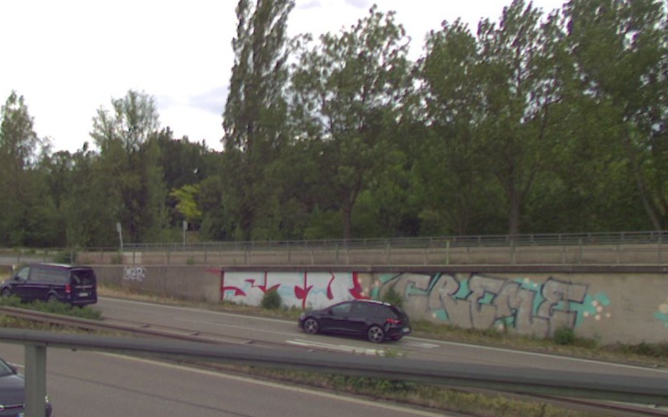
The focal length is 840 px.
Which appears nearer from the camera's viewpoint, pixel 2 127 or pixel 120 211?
pixel 120 211

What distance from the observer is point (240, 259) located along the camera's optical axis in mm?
48672

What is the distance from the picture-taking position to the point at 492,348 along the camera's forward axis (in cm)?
3224

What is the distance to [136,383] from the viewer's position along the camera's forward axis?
65.8 feet

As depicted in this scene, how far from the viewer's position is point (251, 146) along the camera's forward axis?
5188 centimetres

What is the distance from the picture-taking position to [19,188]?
67.5m

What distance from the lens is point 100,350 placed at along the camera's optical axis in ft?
80.3

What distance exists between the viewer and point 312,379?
21240 millimetres

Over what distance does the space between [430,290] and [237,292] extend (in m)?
9.72

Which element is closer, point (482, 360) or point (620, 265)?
point (482, 360)

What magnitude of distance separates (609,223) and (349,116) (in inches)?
623

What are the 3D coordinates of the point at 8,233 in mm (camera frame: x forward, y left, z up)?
(69343, 28261, -2003)

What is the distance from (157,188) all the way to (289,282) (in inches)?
1341

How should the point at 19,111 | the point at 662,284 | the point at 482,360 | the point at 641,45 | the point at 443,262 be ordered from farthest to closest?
the point at 19,111 → the point at 641,45 → the point at 443,262 → the point at 662,284 → the point at 482,360

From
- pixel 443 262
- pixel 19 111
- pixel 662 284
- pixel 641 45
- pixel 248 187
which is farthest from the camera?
pixel 19 111

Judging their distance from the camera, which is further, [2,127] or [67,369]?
[2,127]

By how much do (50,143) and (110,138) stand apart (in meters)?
11.8

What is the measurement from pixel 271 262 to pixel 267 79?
14311 millimetres

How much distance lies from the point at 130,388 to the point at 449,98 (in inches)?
1055

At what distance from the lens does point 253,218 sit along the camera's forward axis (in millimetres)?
57367

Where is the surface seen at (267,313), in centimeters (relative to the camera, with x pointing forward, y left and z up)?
(3828, 304, -465)

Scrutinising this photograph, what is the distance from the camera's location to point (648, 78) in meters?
45.7

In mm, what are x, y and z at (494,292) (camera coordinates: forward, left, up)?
(34822, -6019, -3218)
